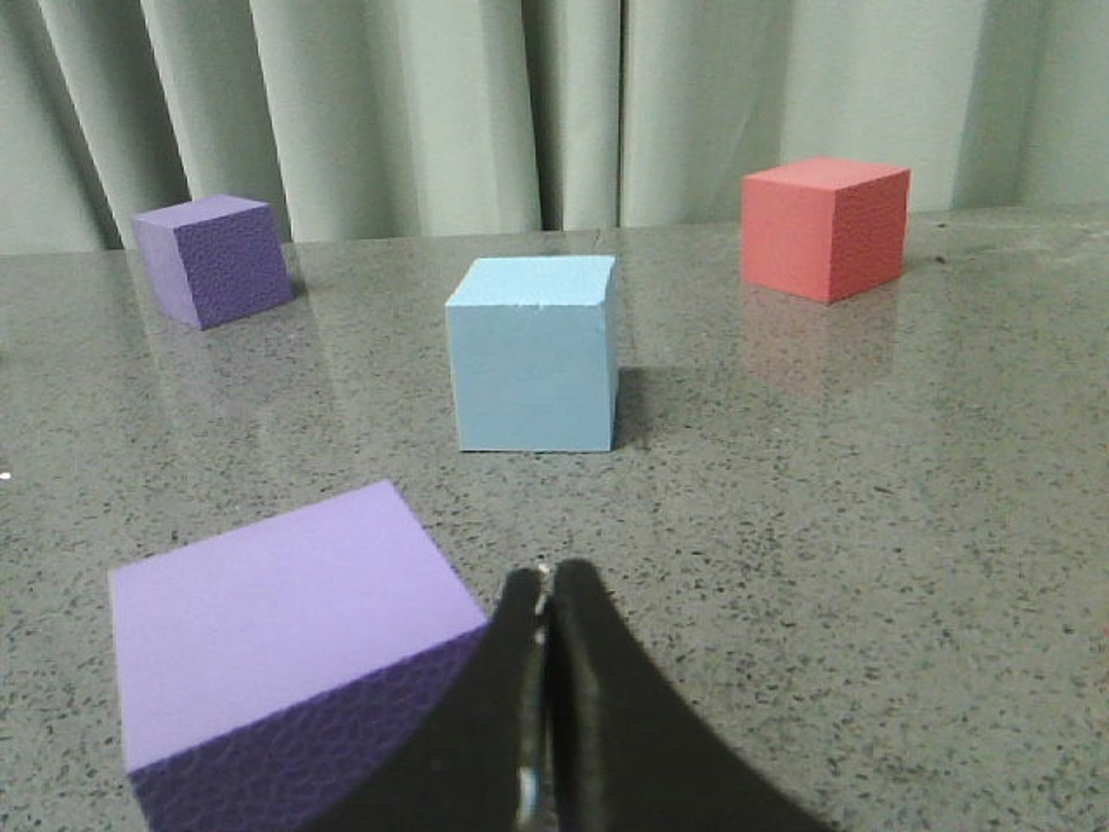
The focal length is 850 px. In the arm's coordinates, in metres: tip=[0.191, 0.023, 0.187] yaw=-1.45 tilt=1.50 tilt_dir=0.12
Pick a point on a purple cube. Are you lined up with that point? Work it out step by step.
Purple cube: pixel (286, 631)
Going straight down, the gripper lands: below the picture
Offset right in the picture ≈ -0.055 m
Offset up in the picture ≈ 0.032 m
Picture right, in the arm's axes = (cos(yaw), sin(yaw)) = (cos(-1.45), sin(-1.45)) = (0.121, -0.993)
Picture up, in the arm's axes = (-sin(yaw), cos(yaw)) = (0.993, 0.121)
Move = offset right · picture right + offset up · picture up = -0.055 · (0.121, -0.993) + 0.032 · (0.993, 0.121) = (0.025, 0.058) m
Target = tip + move = (0.191, 0.023) + (0.025, 0.058) = (0.216, 0.081) m
Length of the move = √(0.025² + 0.058²) = 0.063 m
Lined up (within 0.02 m)? 0.063 ≥ 0.02, so no
